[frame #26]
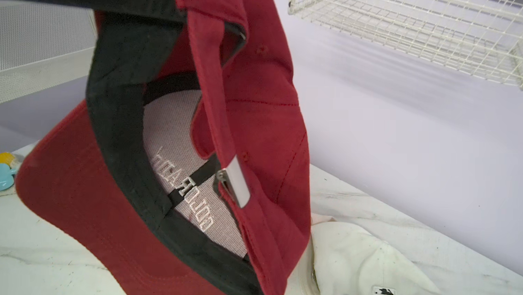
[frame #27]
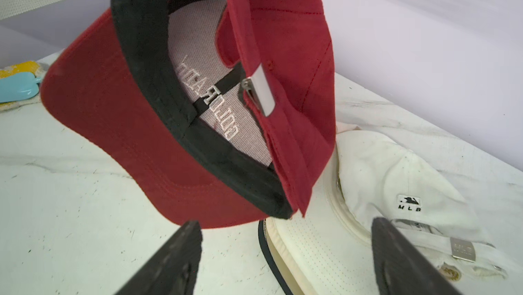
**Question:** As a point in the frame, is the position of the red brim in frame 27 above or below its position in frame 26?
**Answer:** above

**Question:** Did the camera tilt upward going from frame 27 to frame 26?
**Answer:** yes

